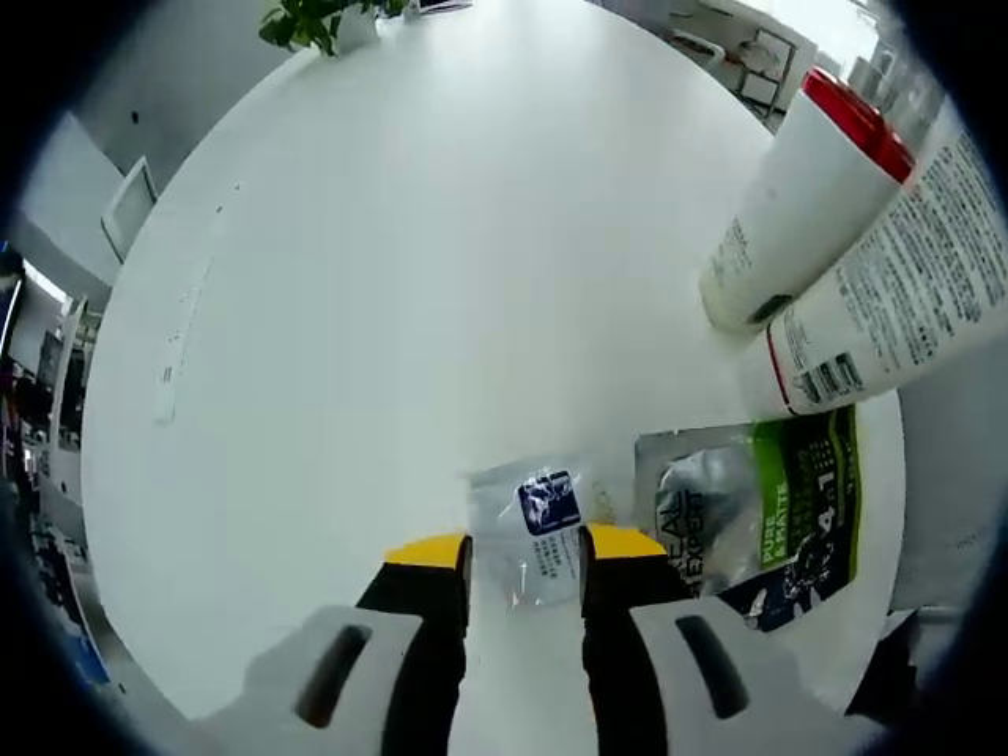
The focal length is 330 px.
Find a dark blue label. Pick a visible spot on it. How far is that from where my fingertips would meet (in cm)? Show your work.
Where the fingertips would meet: at (505, 505), depth ≈ 12.4 cm
Dark blue label: at (547, 500), depth ≈ 12.9 cm
Ahead = object depth - fingertip depth = 12.9 - 12.4 = 0.5 cm
Right of the fingertips ≈ 1.7 cm
Down from the fingertips ≈ -0.1 cm
Distance = √(ahead² + right² + down²) = √(0.5² + 1.7² + (-0.1)²) = 1.8 cm
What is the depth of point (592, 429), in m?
0.135
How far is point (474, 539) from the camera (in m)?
0.126
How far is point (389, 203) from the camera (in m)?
0.185
